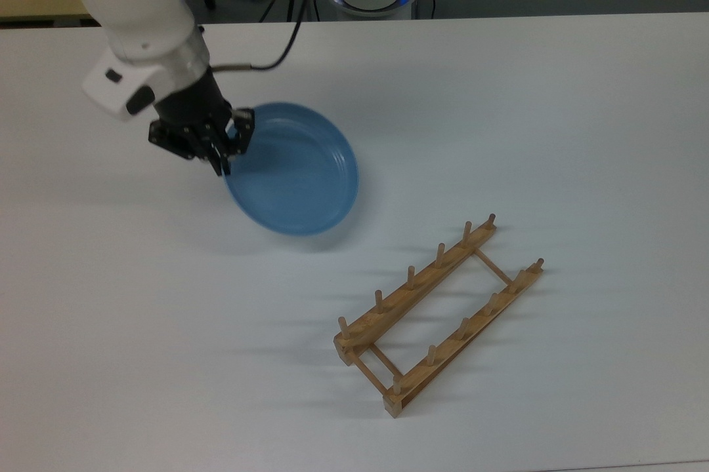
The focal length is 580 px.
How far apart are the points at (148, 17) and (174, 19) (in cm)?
3.1
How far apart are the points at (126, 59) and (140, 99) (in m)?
0.040
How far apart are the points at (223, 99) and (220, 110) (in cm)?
1.4
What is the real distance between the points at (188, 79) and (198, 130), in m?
0.108
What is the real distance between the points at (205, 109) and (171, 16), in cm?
11.8
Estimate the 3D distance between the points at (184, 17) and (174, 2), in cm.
2.2
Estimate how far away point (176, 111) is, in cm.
64.3
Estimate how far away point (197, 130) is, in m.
0.706
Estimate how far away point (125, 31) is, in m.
0.545
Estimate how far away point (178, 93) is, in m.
0.627
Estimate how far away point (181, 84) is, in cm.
60.7
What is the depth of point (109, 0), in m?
0.514
